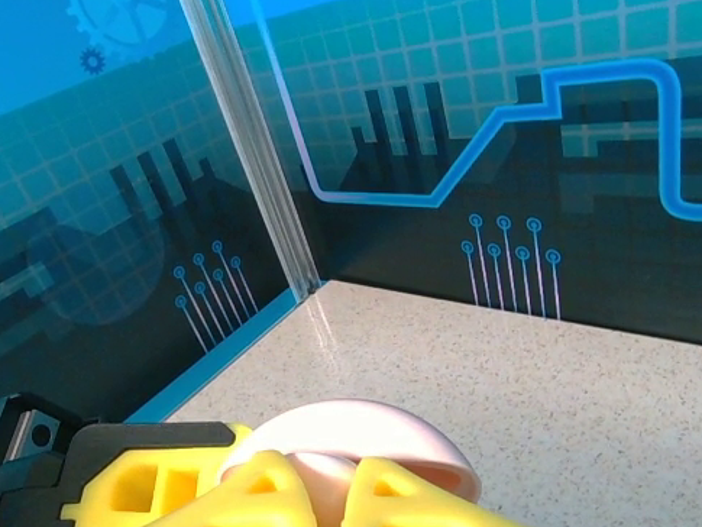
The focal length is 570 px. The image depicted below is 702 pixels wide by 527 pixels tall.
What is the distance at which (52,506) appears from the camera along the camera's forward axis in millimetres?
118

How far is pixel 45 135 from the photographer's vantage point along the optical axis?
2.144ft

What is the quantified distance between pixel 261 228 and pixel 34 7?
42.4cm

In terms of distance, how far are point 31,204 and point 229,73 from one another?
0.329 m

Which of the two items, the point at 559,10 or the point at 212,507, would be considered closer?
the point at 212,507

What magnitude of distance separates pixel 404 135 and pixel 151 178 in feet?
1.127

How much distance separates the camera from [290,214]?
914 mm

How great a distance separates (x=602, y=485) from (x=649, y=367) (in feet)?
0.529

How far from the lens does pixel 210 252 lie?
2.765 feet

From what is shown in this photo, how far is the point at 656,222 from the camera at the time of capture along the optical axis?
56.5 centimetres

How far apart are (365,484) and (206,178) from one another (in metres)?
0.790

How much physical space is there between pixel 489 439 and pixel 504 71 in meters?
0.369

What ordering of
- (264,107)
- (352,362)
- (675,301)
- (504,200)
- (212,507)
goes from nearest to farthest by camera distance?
(212,507)
(675,301)
(504,200)
(352,362)
(264,107)

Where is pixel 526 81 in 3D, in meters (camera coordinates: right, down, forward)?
(0.174, -0.181, 0.577)

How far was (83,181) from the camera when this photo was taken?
69.2 centimetres

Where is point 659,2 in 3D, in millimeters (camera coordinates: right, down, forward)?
(250, -212, 477)

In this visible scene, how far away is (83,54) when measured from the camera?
0.677m

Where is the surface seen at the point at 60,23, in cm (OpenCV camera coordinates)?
(-34.2, -28.2, 65.4)

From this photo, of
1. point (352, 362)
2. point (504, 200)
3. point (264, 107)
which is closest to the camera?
point (504, 200)

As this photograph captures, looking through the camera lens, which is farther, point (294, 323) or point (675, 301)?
point (294, 323)

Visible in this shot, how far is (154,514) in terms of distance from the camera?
0.114 metres

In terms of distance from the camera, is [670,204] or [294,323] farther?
[294,323]

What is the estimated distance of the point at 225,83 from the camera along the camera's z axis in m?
0.812
